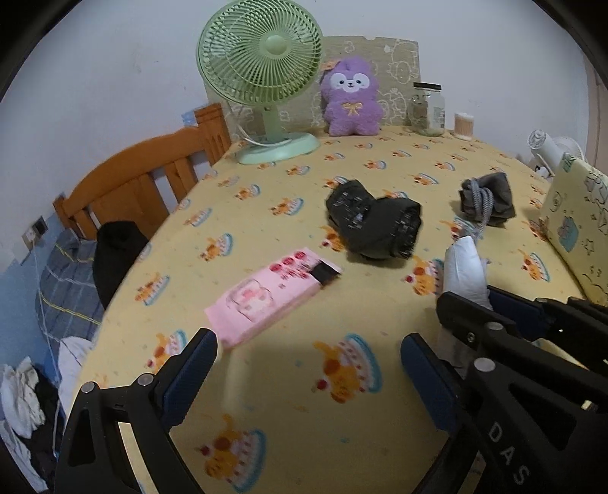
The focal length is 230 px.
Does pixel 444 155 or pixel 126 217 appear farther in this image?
pixel 126 217

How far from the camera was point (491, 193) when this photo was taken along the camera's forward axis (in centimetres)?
15.6

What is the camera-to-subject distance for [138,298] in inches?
6.95

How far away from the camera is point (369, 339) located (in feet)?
0.411

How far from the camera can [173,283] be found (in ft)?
0.609

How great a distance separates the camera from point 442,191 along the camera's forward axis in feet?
0.781

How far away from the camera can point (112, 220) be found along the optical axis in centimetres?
68.2

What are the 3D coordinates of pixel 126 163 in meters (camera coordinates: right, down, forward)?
(-0.593, -0.336, 0.545)

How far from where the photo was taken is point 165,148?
0.536 meters

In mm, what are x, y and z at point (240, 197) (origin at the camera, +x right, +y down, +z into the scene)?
(-87, -90, 290)

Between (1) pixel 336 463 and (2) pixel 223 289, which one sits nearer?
(1) pixel 336 463

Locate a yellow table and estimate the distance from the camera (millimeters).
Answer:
(289, 437), 90 millimeters

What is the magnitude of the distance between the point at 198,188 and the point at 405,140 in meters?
0.427

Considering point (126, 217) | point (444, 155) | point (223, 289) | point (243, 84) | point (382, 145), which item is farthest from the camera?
point (126, 217)

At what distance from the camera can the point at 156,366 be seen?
125mm

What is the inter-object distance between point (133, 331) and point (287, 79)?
0.398 meters

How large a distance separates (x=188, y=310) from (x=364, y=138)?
0.477m

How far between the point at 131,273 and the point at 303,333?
21.1 cm
